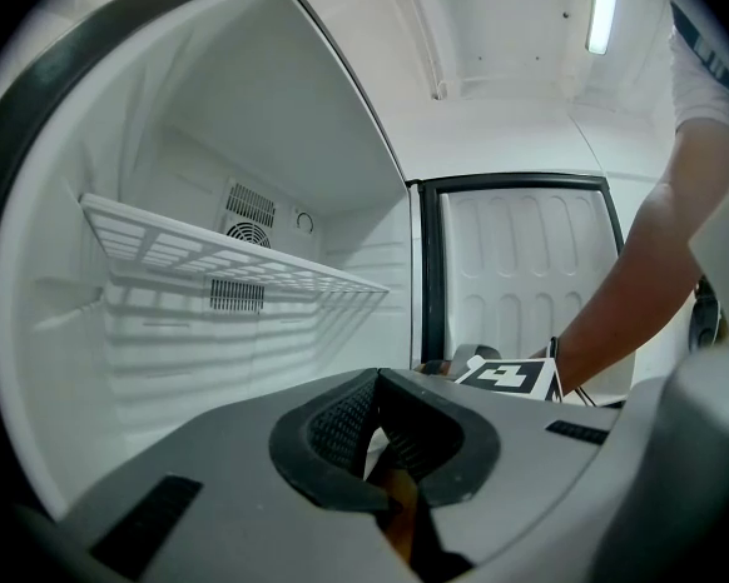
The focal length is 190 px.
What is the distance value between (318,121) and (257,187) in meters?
0.151

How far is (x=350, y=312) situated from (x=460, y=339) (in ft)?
0.730

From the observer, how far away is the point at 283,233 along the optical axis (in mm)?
335

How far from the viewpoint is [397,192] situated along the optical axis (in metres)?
0.361

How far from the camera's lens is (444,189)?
1.171 ft

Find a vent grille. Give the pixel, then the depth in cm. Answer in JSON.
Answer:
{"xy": [237, 294], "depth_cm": 26.2}

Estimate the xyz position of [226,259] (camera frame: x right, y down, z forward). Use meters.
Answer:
(-0.106, -0.023, 0.126)

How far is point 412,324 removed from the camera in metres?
0.339

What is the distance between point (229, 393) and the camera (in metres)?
0.239

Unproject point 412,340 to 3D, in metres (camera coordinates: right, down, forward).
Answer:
(0.088, 0.092, 0.338)

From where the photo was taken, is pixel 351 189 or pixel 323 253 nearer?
pixel 351 189

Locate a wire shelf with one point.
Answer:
(226,254)

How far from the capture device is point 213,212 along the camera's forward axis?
21.7 centimetres

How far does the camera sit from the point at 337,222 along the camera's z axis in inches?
16.34

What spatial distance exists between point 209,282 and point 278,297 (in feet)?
0.412

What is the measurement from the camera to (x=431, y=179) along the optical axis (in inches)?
14.72

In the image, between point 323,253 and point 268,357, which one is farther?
point 323,253

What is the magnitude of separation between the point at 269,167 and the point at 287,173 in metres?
0.033

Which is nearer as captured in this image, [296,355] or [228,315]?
[228,315]
